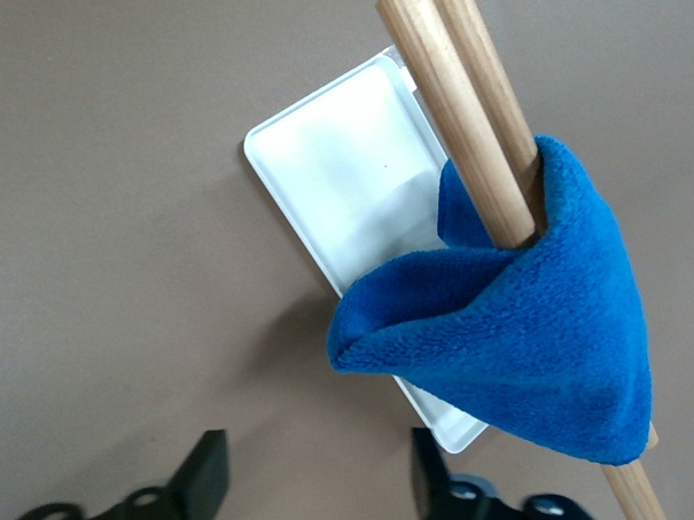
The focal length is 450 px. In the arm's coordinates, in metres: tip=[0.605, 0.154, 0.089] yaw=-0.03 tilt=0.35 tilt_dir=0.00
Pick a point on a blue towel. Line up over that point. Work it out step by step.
Blue towel: at (528, 332)
Going straight down, the gripper lands at: (272, 377)
Error right in the image ≈ 0.059 m
Error up in the image ≈ 0.046 m
Image right, in the arm's axes = (cos(yaw), sin(yaw)) = (cos(-0.03), sin(-0.03)) = (1.000, -0.030)
Image up, in the arm's axes = (-sin(yaw), cos(yaw)) = (0.030, 1.000)
Move = error right × image right + error up × image up = 0.059 × (1.000, -0.030) + 0.046 × (0.030, 1.000) = (0.060, 0.044) m
Target = tip + move = (0.605, 0.154) + (0.060, 0.044) = (0.665, 0.198) m
Length of the move = √(0.060² + 0.044²) = 0.074 m
Lined up already (within 0.02 m)? 0.074 ≥ 0.02, so no
